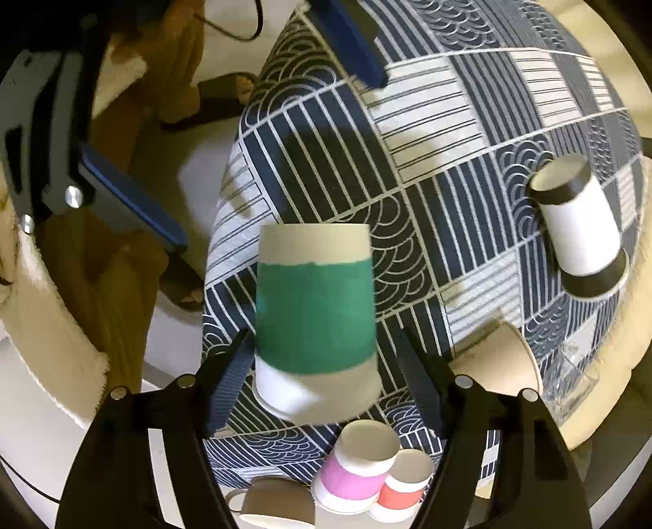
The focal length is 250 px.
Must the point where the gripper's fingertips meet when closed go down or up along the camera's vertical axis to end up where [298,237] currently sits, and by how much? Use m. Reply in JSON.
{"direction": "up", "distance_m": 0.049}

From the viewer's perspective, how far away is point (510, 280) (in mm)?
156

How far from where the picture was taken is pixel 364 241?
99 millimetres

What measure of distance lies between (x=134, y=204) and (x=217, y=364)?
0.213ft

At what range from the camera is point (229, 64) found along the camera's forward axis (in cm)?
45.3

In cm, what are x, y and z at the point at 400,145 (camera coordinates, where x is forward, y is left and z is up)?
(13.1, -4.6, 7.4)

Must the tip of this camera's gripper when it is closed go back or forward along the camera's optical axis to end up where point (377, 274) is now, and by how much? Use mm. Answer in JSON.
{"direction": "forward", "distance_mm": 27}

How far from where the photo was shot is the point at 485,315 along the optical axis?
16.5 cm

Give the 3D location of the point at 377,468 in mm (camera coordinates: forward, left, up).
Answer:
(150, -43, -159)

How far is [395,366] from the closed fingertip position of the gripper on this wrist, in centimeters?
8.4

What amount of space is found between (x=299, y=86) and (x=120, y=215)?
0.122 meters

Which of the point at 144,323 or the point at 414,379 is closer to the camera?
the point at 414,379

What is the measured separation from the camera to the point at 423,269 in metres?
0.155

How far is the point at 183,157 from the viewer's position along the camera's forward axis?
531 millimetres

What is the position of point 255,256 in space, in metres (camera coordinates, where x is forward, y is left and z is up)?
(0.155, 0.043, 0.008)

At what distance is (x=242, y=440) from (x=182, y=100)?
0.610 metres

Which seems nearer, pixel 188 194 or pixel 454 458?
pixel 454 458

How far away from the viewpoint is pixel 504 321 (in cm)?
16.7

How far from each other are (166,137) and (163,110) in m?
0.151

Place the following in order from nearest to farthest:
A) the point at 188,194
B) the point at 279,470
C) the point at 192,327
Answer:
the point at 279,470 → the point at 188,194 → the point at 192,327

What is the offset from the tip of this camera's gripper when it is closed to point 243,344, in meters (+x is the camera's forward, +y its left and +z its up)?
(-0.027, 0.036, 0.004)

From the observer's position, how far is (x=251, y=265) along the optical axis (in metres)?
0.157

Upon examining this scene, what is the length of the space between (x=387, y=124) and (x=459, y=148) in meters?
0.050

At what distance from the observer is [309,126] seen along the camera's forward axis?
5.07 inches

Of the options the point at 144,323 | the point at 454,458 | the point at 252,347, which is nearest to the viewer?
the point at 454,458

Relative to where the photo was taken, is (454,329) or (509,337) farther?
(454,329)

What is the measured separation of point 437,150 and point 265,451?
1.056ft
